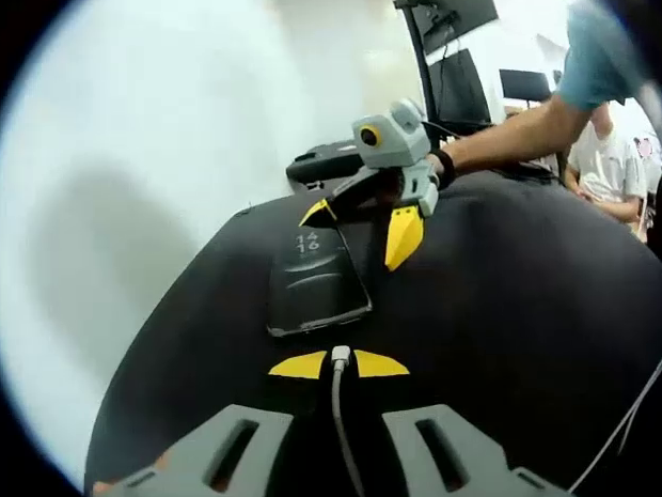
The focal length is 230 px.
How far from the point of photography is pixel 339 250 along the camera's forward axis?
0.215 m

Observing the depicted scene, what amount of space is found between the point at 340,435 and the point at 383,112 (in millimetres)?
261

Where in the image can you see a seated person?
(615, 155)

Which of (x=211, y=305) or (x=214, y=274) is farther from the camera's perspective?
(x=214, y=274)

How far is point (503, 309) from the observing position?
0.117 metres

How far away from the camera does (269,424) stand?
0.054 metres

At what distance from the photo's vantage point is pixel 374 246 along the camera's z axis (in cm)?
22.1

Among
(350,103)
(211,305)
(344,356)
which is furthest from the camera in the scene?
(350,103)

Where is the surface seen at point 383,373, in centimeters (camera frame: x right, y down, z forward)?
(2.2, 5.2, 8.2)

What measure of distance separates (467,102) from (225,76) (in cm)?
67.9

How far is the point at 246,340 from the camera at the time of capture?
0.484ft

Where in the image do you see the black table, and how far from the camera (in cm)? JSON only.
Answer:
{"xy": [503, 315], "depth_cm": 11.3}

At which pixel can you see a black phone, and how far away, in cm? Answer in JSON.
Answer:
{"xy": [316, 278], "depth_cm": 18.5}

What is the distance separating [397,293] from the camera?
6.25 inches

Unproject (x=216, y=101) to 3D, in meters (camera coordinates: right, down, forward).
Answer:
(-0.267, -0.341, 0.391)

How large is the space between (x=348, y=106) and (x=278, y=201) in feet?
5.799

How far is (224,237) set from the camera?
0.331 m

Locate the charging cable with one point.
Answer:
(346, 444)

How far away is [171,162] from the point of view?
266 mm

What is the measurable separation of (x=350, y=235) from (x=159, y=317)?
9.37 inches

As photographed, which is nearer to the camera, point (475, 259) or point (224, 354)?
point (224, 354)
